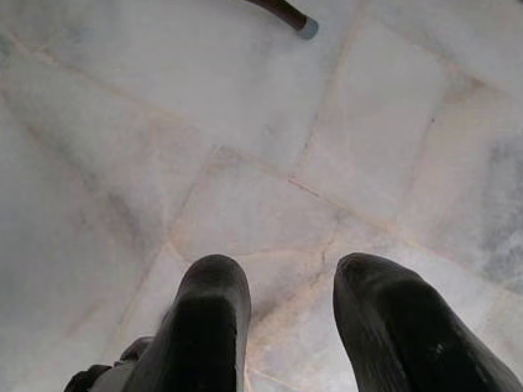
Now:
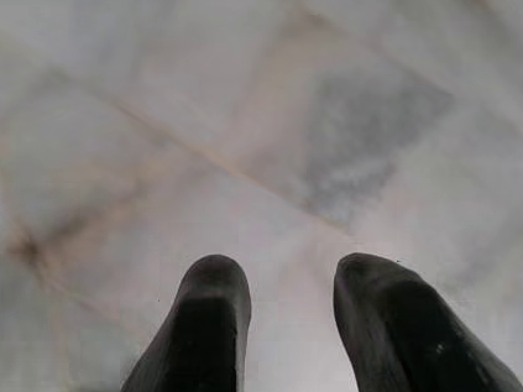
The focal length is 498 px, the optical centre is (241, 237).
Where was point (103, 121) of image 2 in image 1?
[281, 200]
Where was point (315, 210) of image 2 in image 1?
[498, 278]
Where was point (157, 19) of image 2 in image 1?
[319, 89]
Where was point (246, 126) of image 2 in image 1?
[422, 197]
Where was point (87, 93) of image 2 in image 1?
[261, 171]
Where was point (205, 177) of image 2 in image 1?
[388, 251]
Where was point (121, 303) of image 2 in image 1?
[319, 385]
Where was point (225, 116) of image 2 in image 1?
[400, 188]
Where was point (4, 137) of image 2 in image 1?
[184, 222]
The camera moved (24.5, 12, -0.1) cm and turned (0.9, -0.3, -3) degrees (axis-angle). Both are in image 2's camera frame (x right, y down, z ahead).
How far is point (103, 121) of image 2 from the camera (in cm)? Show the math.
In image 1: (281, 200)
Lens distortion: small
Without the rotation = (281, 200) rotated by (-0.9, 0.3, 3) degrees = (285, 210)
Disparity in x = 285 − 103 = 182 px
Pixels from centre = 285 − 241 = 44 px
Depth = (focal length × move right − pixels from centre × move ahead) ÷ disparity = (498 × 24.5 − 44 × (-0.1)) ÷ 182 = (12201 − (-4.4)) ÷ 182 = 12205.4 ÷ 182 = 67.1 cm
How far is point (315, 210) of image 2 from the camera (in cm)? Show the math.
In image 1: (498, 278)
Lens distortion: small
Without the rotation = (498, 278) rotated by (-0.9, 0.3, 3) degrees = (499, 300)
Disparity in x = 499 − 315 = 184 px
Pixels from centre = 499 − 241 = 258 px
Depth = (focal length × move right − pixels from centre × move ahead) ÷ disparity = (498 × 24.5 − 258 × (-0.1)) ÷ 184 = (12201 − (-25.8)) ÷ 184 = 12226.8 ÷ 184 = 66.5 cm
